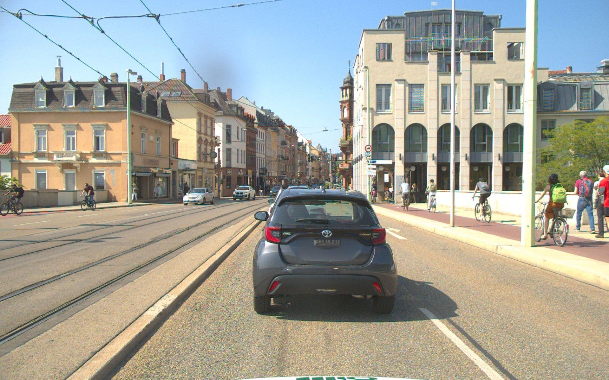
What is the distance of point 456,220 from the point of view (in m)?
21.2

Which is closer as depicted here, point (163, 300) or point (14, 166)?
point (163, 300)

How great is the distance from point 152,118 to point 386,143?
23.9 m

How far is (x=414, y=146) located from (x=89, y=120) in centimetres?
2970

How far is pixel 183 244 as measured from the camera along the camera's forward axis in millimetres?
13071

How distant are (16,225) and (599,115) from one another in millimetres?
45069

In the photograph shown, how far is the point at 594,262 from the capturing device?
9374 millimetres

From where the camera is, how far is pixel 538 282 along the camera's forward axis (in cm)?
862

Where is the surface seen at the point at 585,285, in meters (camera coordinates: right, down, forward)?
(4.49, 1.53, 8.35)

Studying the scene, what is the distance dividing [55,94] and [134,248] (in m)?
41.6

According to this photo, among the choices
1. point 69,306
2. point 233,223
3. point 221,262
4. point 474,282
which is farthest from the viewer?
point 233,223

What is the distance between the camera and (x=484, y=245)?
13.6m

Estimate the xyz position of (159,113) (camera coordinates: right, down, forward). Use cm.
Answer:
(-1598, -746, 5465)

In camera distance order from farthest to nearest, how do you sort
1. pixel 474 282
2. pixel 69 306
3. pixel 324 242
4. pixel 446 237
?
pixel 446 237 → pixel 474 282 → pixel 69 306 → pixel 324 242

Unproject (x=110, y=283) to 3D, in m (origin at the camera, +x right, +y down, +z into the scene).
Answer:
(-3.02, 1.39, 7.76)

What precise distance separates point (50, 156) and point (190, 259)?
43469 millimetres

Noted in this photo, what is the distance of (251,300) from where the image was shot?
585cm

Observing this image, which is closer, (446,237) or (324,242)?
(324,242)

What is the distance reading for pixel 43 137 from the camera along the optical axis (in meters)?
47.8

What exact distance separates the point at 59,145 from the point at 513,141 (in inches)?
1627

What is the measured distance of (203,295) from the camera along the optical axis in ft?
23.6

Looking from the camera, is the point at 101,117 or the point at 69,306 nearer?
the point at 69,306

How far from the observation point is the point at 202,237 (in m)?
15.1
